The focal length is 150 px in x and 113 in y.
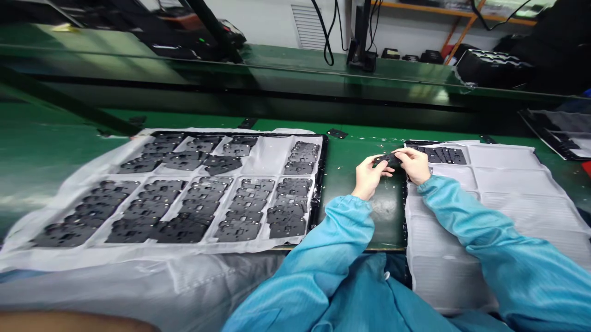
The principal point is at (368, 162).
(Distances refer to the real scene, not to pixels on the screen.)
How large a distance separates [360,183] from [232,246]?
0.296m

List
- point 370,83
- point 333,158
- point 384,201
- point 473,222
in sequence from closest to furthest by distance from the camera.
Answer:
1. point 473,222
2. point 384,201
3. point 333,158
4. point 370,83

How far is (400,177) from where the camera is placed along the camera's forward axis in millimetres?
423

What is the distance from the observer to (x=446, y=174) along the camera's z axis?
40.3 centimetres

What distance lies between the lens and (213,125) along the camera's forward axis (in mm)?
501

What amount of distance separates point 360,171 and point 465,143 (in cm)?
35.6

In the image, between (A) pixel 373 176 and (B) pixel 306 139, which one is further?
(B) pixel 306 139

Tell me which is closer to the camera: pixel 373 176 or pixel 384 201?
pixel 373 176

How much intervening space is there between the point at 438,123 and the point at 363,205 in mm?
1122

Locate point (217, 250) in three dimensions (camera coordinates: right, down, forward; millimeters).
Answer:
(-289, 222, 277)

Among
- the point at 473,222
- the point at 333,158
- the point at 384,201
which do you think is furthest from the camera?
the point at 333,158

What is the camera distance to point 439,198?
31.5cm

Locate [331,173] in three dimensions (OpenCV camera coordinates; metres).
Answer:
(-0.106, 0.038, 0.414)

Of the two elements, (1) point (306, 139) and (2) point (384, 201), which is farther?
(1) point (306, 139)

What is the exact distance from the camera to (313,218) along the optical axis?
0.326 m

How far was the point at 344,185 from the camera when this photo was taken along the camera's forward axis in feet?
1.289

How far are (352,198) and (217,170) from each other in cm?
36.5

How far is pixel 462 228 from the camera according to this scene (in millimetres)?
288

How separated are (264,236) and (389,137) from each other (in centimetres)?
49.9

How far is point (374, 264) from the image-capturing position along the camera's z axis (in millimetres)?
326

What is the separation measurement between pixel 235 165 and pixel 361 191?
353 millimetres

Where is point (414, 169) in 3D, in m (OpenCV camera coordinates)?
(0.105, 0.016, 0.335)

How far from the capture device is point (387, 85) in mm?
924
